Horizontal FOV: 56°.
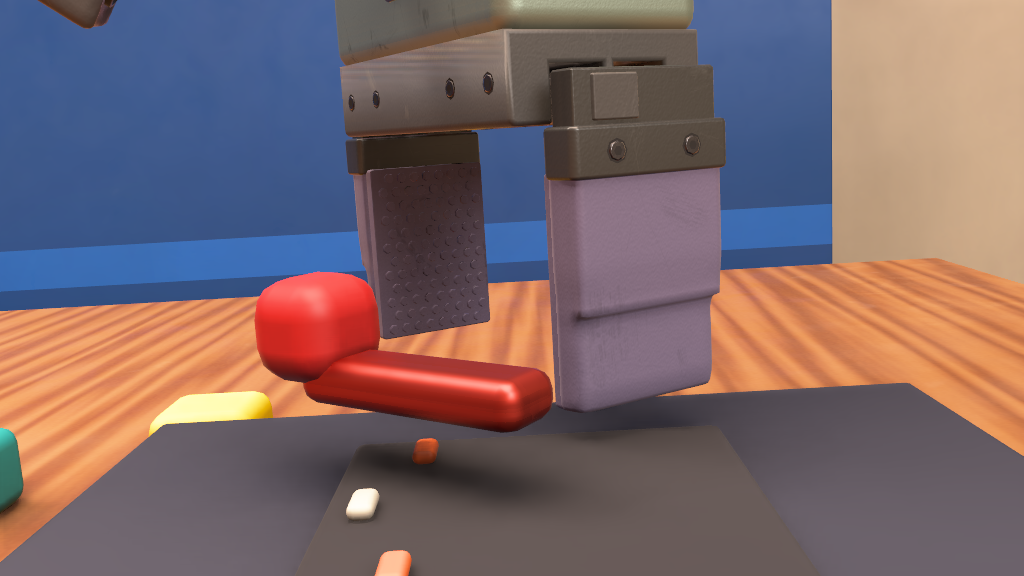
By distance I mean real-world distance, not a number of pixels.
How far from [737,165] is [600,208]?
68.5 centimetres

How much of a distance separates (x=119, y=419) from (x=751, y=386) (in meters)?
0.287

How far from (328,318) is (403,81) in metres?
0.077

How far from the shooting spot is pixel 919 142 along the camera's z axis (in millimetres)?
1637

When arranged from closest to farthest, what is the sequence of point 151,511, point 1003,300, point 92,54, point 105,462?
point 151,511, point 105,462, point 1003,300, point 92,54

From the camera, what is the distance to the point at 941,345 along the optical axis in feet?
1.584

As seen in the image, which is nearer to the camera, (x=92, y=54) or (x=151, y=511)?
(x=151, y=511)

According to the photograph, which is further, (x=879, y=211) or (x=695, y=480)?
(x=879, y=211)

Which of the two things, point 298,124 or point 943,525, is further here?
point 298,124

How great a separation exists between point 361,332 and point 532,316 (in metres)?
0.424

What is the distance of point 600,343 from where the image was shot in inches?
8.00

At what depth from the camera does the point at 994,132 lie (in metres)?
1.635

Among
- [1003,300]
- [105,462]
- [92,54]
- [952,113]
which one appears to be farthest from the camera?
[952,113]

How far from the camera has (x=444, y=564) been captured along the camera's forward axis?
6.01 inches

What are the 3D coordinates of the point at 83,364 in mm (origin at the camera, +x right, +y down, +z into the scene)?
(-249, 44, 556)

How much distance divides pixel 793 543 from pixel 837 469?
0.046m

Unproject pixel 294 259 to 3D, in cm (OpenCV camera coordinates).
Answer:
(-19.6, -2.6, 86.5)

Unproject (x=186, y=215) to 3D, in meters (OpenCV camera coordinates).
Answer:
(-0.292, -0.065, 0.858)

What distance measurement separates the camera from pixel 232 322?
2.167 feet

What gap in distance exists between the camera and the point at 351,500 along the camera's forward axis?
17.5 cm

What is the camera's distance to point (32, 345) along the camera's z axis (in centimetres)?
62.1

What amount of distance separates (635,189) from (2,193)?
0.815 metres

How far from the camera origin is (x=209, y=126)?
845mm
